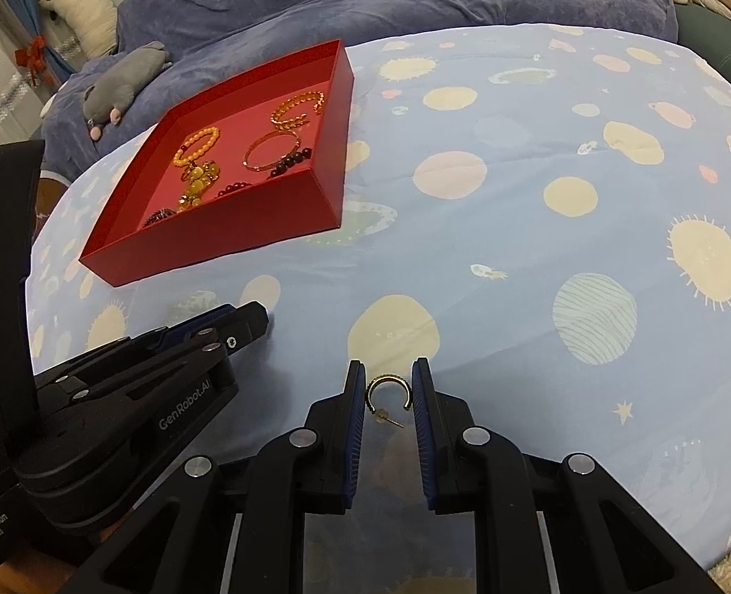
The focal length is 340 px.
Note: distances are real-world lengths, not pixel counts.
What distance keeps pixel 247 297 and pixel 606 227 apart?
0.22 m

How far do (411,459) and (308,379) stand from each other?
0.07m

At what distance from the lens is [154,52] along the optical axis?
36.38 inches

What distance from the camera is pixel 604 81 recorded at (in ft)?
0.74

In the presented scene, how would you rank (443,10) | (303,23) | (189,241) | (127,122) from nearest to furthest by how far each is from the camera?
(189,241) < (443,10) < (303,23) < (127,122)

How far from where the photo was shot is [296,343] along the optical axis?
182mm

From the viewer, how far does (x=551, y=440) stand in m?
0.12

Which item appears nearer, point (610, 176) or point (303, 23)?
point (610, 176)

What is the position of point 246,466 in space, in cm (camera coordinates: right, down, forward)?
(-3.0, 4.2, 7.5)

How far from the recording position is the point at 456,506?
0.06 m

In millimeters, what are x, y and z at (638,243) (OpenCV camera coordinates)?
(153, -30, 148)

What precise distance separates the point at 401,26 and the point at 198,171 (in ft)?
2.24

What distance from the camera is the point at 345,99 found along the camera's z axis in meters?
0.27

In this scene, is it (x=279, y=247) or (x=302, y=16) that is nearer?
(x=279, y=247)

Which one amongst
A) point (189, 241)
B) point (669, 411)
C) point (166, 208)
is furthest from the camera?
point (166, 208)

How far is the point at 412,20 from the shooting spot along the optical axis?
0.64 m

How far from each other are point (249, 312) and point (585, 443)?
0.17 meters

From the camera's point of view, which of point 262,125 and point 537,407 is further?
point 262,125

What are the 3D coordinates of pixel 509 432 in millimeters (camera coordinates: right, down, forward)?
(60, 58, 129)

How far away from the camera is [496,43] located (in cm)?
30.4

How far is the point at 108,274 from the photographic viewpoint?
0.811 ft

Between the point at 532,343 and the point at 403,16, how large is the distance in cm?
86.2

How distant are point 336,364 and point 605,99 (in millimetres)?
311
